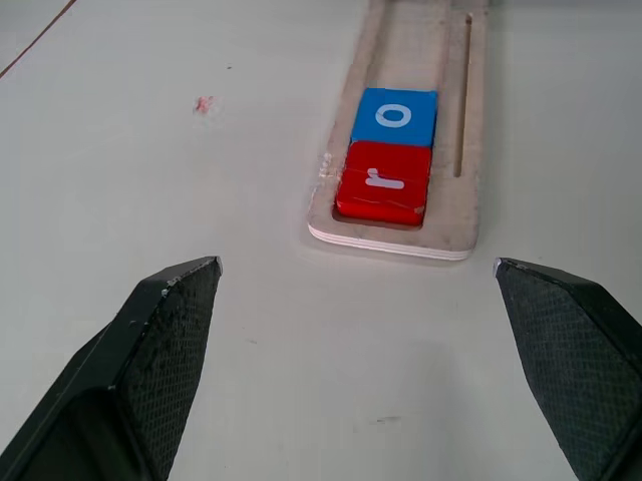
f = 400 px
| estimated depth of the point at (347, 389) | 11.8 cm |
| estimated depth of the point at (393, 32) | 19.5 cm |
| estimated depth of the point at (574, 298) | 7.2 cm |
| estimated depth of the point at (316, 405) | 11.6 cm |
